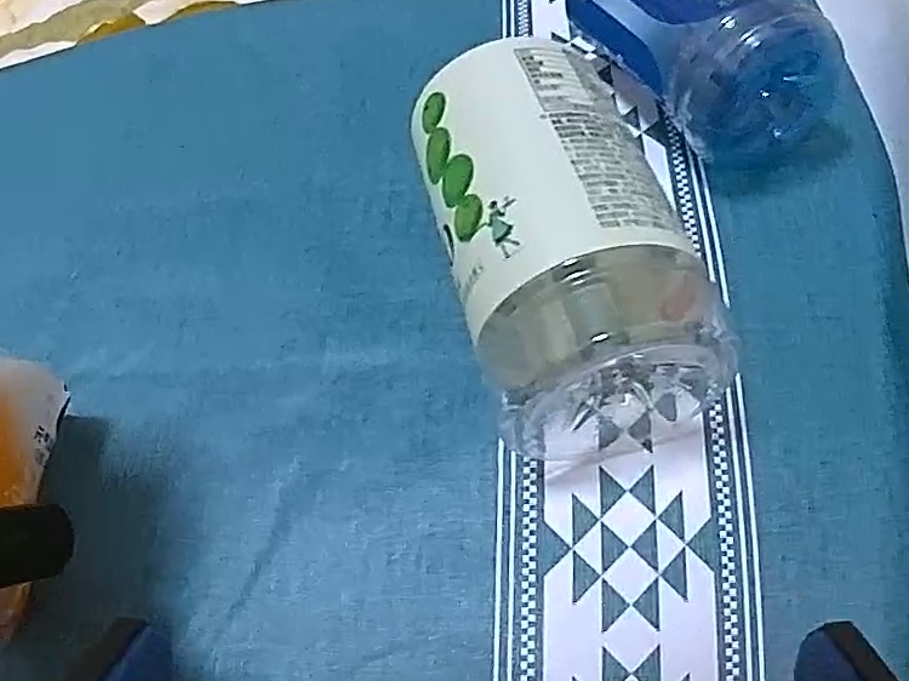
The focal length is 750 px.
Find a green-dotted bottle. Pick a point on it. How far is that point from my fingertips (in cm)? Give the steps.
Where the fingertips would meet: pixel (484, 626), depth ≈ 12.9 cm
Green-dotted bottle: pixel (599, 328), depth ≈ 17.0 cm
Forward = object depth - fingertip depth = 17.0 - 12.9 = 4.1 cm
Right of the fingertips ≈ 2.7 cm
Down from the fingertips ≈ -5.8 cm
Straight-line distance = √(forward² + right² + down²) = √(4.1² + 2.7² + (-5.8)²) = 7.6 cm
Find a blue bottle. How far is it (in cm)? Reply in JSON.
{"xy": [741, 59], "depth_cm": 19.8}
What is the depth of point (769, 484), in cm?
19.8
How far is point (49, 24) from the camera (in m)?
0.690
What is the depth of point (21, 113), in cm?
31.6
